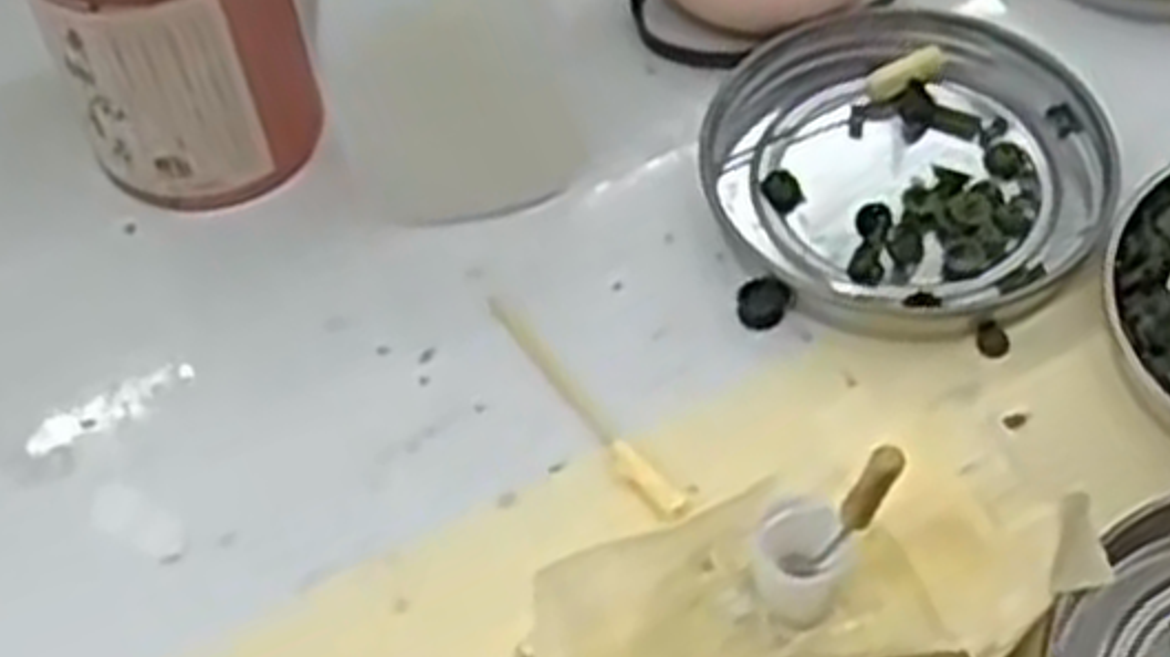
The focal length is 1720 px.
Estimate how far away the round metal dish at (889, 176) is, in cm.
34.0
